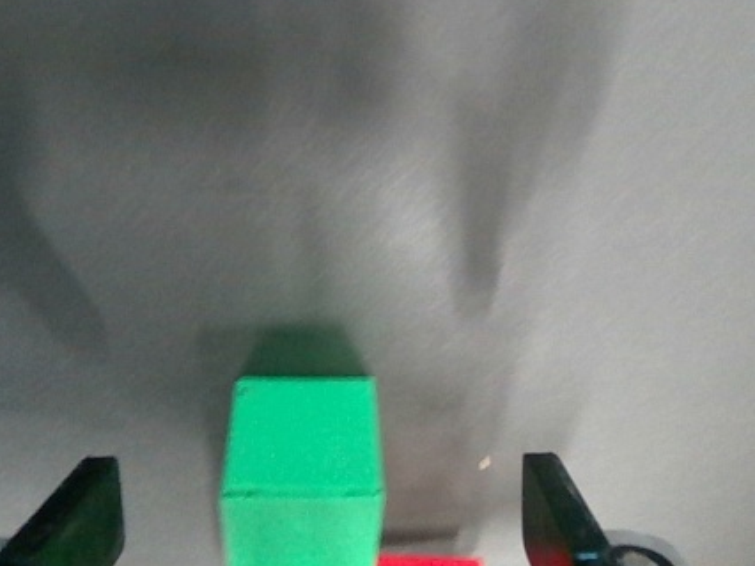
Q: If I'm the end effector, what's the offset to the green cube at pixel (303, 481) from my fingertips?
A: Left by 0.003m; up by 0.012m; back by 0.017m.
